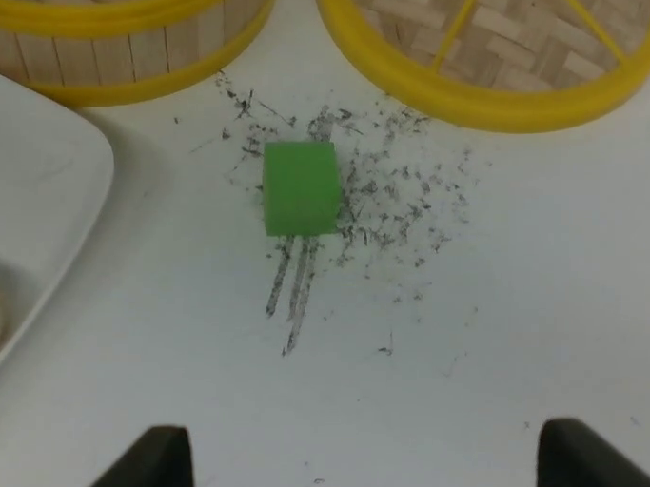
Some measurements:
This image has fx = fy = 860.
Going by the image alone, is the green cube seen at (299, 161) on the right or the left of the basket seen at (108, 26)?
=> right
Is the green cube seen at (299, 161) too wide for fingers limited to a 3 inches opening?
=> no
For moving the basket seen at (108, 26) to the green cube seen at (299, 161), state the direction in the image: up or down.
=> down
